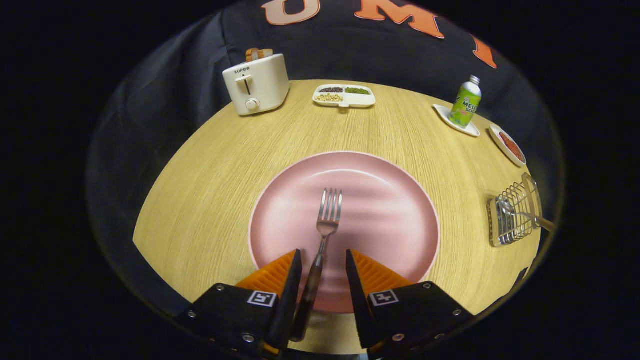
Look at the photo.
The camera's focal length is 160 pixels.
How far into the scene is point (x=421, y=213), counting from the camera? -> 17.4 cm
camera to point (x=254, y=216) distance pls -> 16.3 cm
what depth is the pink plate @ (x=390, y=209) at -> 19.0 cm
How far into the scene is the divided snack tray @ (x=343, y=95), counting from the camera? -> 35.9 cm
